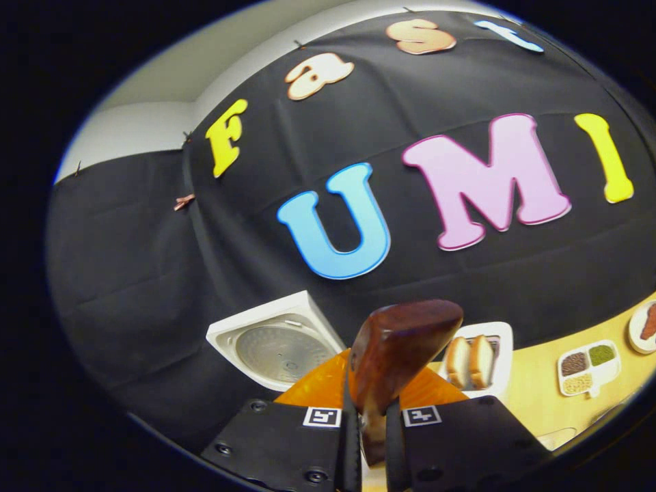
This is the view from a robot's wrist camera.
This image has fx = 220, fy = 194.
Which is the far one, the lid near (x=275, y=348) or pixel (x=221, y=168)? pixel (x=221, y=168)
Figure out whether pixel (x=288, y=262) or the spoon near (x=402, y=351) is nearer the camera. spoon near (x=402, y=351)
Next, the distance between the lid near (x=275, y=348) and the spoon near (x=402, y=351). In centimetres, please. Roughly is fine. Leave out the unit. 37
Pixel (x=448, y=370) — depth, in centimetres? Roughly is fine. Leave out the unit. 27
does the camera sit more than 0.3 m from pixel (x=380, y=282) yes
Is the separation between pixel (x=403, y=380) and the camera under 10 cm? yes
